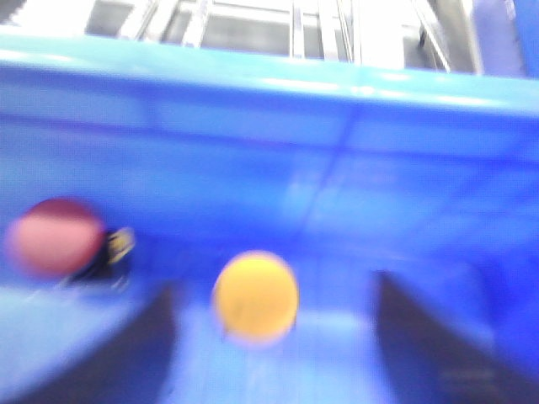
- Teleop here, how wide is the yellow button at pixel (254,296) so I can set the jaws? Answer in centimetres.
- 3.9 cm
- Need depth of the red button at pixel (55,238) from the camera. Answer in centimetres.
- 18.7 cm
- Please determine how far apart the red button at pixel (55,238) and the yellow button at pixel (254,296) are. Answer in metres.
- 0.094 m
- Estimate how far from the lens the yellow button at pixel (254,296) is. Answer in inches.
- 7.2 in
